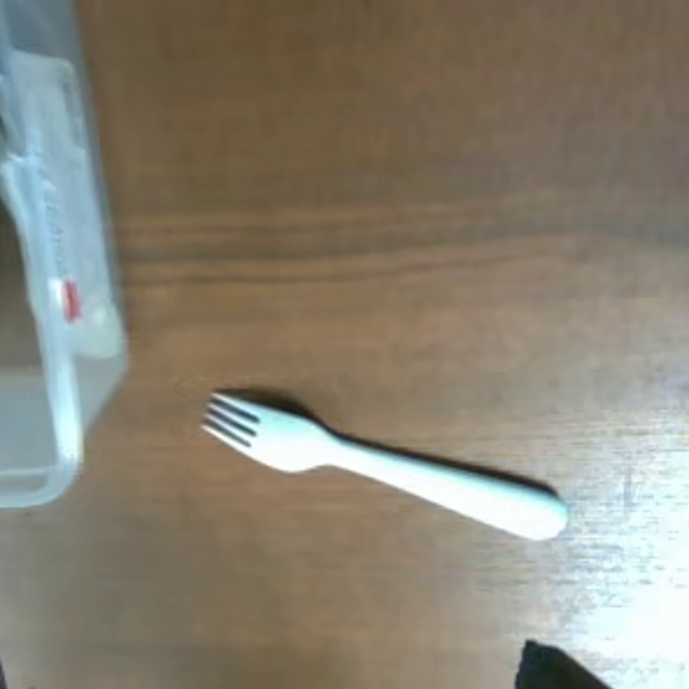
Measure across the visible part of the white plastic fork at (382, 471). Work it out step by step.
Actual size ~ 16.1 cm
Endpoints: (206, 418), (565, 526)
Apparent size = sqrt((565 - 206)**2 + (526 - 418)**2) = 375 px
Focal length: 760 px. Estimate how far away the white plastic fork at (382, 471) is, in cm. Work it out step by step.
Distance = focal length * actual size / apparent size = 760 * 16.1 / 375 = 32.6 cm
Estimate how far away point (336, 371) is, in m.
0.316
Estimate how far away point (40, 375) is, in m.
0.338
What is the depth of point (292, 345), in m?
0.314
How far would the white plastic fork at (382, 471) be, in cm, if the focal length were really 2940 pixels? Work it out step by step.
Distance = focal length * actual size / apparent size = 2940 * 16.1 / 375 = 126.2 cm
